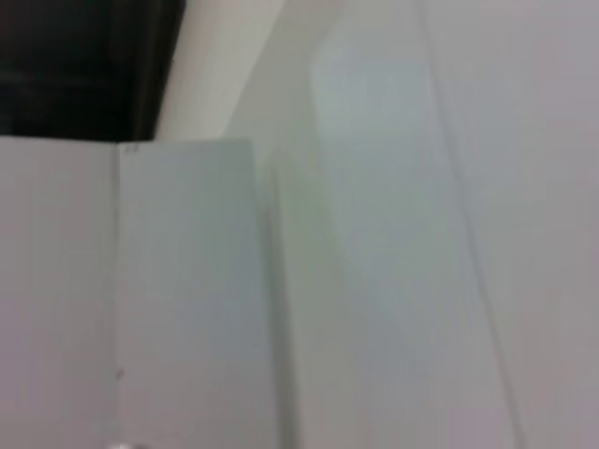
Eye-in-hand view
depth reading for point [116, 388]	1.32 m
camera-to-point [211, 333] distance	1.34 m
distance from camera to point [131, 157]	1.47 m
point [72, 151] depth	1.47 m
